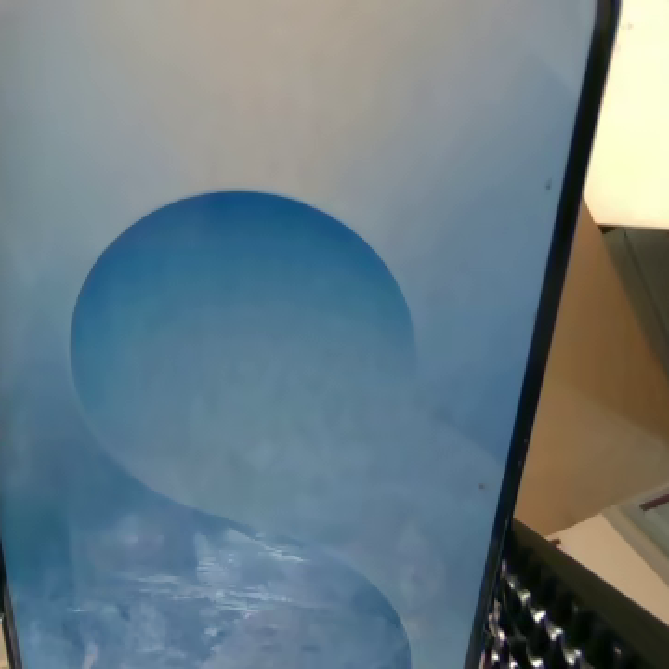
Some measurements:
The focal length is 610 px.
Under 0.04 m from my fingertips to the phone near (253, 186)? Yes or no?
No
